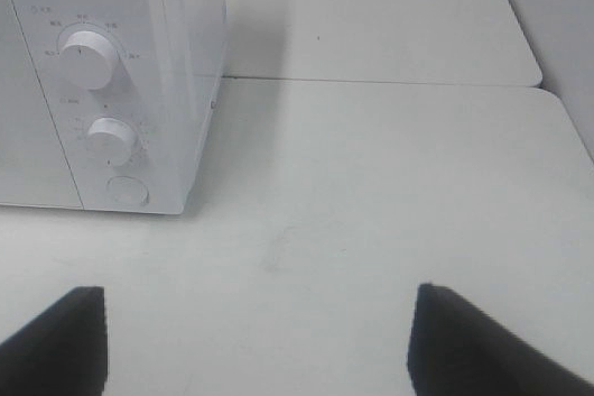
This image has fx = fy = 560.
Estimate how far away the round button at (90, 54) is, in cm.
39.7
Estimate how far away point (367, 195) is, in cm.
54.1
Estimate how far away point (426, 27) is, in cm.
76.1
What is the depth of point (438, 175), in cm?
56.0
